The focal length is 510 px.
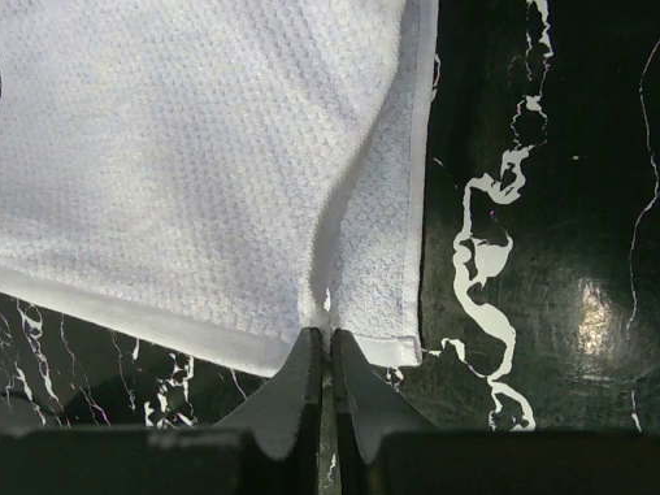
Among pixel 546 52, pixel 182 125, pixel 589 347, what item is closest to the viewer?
pixel 546 52

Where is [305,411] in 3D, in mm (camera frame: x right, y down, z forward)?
(-4, 28, 85)

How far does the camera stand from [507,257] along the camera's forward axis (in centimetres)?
20.0

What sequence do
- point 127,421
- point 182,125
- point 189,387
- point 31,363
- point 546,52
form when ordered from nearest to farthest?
point 546,52, point 182,125, point 189,387, point 127,421, point 31,363

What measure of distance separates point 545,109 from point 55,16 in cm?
23.3

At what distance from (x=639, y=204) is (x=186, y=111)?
7.29 inches

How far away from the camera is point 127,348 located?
329 millimetres

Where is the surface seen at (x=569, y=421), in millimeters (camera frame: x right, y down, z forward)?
(101, 73, 208)

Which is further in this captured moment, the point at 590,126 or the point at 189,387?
the point at 189,387

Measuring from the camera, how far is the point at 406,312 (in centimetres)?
22.5

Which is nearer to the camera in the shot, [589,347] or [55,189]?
[589,347]

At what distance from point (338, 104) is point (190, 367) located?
0.616 feet

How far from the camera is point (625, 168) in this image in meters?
0.173

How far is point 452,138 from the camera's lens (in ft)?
0.643

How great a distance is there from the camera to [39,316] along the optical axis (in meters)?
0.365

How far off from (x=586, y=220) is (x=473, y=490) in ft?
0.576

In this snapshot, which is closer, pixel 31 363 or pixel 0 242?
pixel 0 242

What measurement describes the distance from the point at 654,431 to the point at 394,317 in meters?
0.112

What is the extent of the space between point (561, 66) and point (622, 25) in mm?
20

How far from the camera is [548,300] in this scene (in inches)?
7.78

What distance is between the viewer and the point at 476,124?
0.191 metres

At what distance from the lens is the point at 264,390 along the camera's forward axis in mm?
96

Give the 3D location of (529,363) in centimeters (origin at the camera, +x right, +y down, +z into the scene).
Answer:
(8.3, 4.8, 20.8)
